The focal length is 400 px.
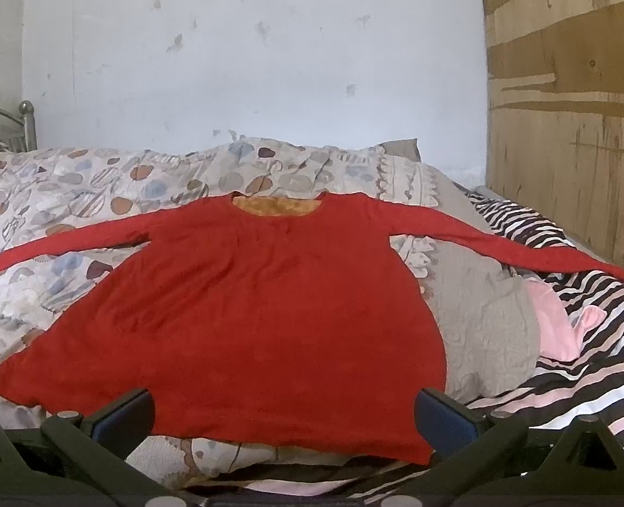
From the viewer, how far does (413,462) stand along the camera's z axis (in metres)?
0.259

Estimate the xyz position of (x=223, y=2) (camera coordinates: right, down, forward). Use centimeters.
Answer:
(-37.5, -115.7, 154.1)

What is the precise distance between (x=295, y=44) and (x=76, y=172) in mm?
1111

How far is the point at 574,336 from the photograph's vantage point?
37.8 cm

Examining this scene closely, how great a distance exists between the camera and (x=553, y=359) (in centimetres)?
35.5

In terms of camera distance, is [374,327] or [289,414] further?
[374,327]

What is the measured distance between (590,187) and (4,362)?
1191mm

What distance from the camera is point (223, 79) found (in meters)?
1.665

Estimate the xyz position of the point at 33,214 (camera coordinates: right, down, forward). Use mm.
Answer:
(-598, -101, 717)

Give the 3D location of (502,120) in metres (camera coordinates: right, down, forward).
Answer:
(0.775, -0.555, 1.442)

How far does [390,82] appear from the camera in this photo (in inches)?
63.52

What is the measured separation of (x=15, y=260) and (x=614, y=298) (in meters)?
0.932

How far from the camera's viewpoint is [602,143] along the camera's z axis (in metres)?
0.771

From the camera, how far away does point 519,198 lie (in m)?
1.331

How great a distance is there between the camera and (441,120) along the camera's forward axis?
164.1 cm

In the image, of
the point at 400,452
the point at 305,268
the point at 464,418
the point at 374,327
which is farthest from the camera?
the point at 305,268

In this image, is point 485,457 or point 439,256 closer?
point 485,457

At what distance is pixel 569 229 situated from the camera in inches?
38.02

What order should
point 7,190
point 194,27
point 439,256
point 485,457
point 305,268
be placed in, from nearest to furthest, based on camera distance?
point 485,457, point 305,268, point 439,256, point 7,190, point 194,27

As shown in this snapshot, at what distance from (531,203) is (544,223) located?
586 millimetres

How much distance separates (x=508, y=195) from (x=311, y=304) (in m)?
1.351

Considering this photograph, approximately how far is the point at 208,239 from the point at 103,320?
0.223 m

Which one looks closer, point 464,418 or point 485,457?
point 485,457
